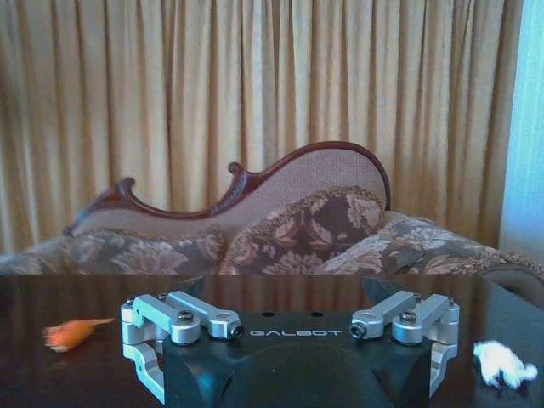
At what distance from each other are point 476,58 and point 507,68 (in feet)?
0.674

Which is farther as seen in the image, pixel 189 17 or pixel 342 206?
pixel 189 17

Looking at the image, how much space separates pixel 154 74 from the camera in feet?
6.983

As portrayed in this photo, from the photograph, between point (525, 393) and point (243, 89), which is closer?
point (525, 393)

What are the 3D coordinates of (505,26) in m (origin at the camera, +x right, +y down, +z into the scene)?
(1.545, -1.168, 2.151)

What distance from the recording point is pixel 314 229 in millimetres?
1469

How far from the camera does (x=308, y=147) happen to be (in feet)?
5.679

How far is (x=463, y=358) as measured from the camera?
0.341m

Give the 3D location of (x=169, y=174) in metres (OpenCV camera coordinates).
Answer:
(-0.658, -0.210, 2.226)

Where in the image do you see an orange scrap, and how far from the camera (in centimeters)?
[72, 332], 35.9 centimeters

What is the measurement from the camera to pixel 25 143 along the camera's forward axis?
2170 millimetres

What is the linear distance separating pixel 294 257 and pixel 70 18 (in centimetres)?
206.2

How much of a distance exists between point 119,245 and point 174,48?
1357 millimetres

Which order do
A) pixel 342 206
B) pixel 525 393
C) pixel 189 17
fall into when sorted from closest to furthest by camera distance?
pixel 525 393
pixel 342 206
pixel 189 17

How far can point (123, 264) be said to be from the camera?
1.456m

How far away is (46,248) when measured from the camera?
1498 millimetres

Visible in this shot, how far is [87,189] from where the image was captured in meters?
2.262

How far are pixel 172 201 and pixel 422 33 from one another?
6.549ft
